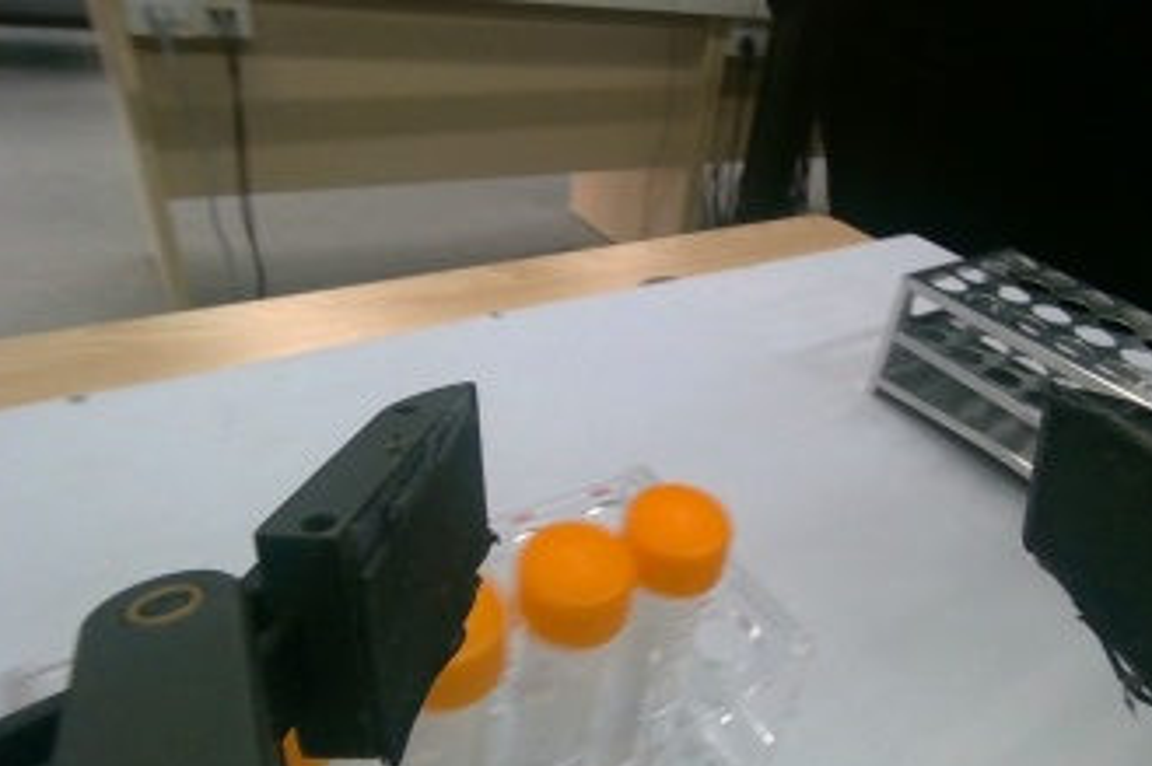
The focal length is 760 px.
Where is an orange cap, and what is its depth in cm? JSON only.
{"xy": [579, 571], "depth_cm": 12.8}
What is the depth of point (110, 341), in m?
0.397
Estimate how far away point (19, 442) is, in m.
0.298
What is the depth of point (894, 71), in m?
1.340
